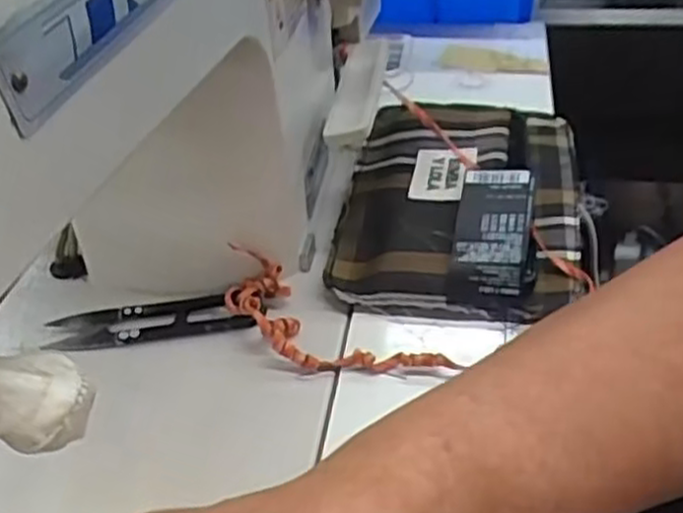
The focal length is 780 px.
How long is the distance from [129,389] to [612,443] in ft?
0.688

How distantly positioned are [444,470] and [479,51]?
17.85 inches

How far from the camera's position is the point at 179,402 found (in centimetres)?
35.3

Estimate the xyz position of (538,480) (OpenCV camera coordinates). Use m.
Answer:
(0.063, 0.071, 0.244)

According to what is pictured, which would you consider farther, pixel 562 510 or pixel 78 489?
pixel 78 489

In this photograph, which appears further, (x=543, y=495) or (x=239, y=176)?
(x=239, y=176)

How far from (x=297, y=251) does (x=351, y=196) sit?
5.4 centimetres

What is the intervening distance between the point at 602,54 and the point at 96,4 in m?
0.611

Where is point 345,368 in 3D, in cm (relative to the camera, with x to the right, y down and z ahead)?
(0.2, 5.0, 34.9)

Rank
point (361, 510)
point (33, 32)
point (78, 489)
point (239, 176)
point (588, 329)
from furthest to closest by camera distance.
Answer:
1. point (239, 176)
2. point (78, 489)
3. point (588, 329)
4. point (361, 510)
5. point (33, 32)

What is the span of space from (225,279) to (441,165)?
5.50 inches

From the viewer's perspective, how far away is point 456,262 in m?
0.374

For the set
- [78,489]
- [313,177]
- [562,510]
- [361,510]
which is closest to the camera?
[361,510]

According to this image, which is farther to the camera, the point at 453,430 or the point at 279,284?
the point at 279,284

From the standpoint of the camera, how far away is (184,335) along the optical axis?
37.0cm

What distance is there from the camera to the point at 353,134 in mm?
384

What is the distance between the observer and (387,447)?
24.6 cm

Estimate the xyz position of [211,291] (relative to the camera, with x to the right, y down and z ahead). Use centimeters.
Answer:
(-6.5, 1.8, 39.7)

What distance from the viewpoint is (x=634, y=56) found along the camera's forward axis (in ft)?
2.345

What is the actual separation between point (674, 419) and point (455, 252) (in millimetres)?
143

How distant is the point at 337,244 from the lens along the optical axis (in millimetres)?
409

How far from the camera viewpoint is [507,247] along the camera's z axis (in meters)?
0.372

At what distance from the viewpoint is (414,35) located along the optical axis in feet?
2.108
